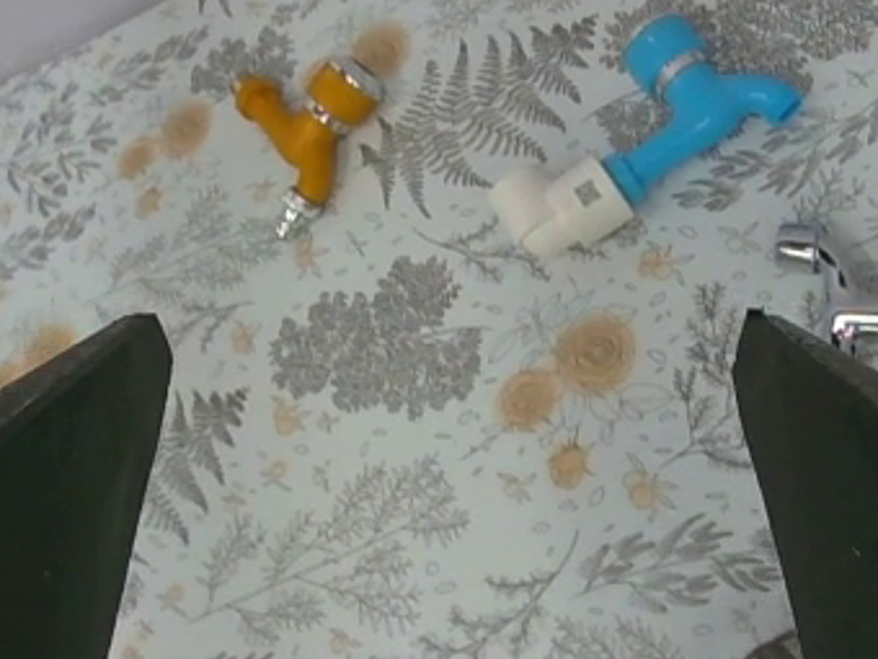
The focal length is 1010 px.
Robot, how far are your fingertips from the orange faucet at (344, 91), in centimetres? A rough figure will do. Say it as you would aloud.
forty-four centimetres

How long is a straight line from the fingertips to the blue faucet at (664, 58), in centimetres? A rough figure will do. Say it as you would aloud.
thirty-seven centimetres

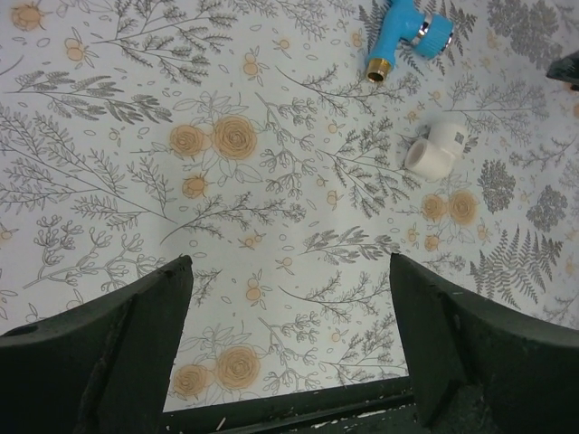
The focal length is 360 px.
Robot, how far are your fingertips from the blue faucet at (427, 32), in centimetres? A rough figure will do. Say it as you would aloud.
thirty-one centimetres

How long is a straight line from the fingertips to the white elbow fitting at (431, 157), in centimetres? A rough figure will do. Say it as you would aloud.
twenty-five centimetres

